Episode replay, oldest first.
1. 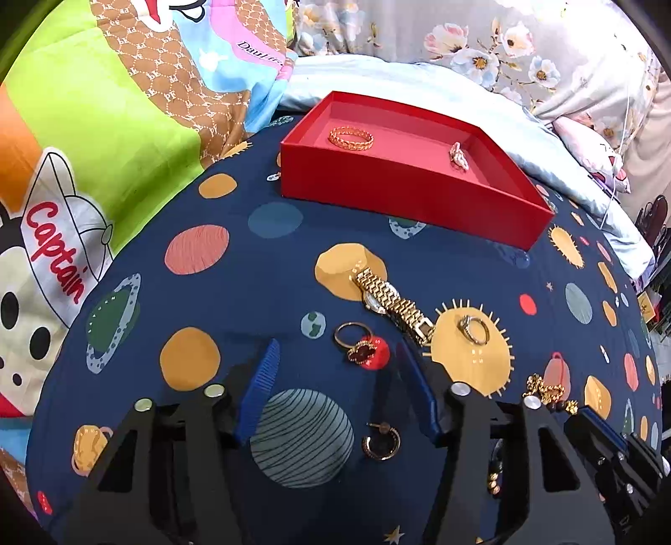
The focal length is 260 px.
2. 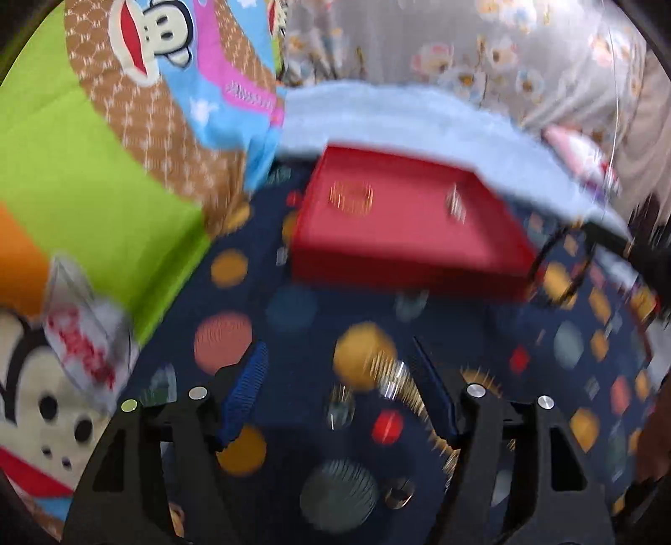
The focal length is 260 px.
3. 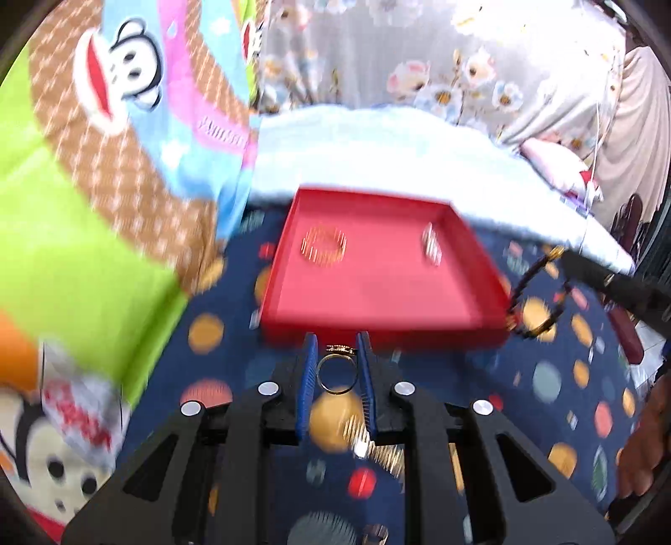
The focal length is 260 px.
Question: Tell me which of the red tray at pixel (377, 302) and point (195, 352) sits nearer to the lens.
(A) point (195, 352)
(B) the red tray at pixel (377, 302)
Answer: (A) point (195, 352)

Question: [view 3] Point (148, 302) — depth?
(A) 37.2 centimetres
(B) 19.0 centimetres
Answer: (B) 19.0 centimetres

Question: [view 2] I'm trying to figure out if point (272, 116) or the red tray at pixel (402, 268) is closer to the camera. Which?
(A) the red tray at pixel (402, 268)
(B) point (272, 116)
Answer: (A) the red tray at pixel (402, 268)

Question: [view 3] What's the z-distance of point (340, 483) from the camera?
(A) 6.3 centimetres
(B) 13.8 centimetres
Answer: (B) 13.8 centimetres

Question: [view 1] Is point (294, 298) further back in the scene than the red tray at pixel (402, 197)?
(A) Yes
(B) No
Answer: (B) No

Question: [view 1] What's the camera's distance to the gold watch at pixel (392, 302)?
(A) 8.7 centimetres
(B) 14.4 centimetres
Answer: (B) 14.4 centimetres

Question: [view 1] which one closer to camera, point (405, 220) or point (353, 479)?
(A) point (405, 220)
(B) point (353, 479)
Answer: (B) point (353, 479)

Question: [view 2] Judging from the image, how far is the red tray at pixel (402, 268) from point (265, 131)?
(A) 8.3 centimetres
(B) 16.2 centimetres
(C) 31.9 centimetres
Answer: (C) 31.9 centimetres

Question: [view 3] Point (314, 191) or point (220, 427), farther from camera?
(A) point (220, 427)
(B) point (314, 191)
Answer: (B) point (314, 191)

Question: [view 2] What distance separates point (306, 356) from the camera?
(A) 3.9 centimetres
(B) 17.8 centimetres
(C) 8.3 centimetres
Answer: (B) 17.8 centimetres

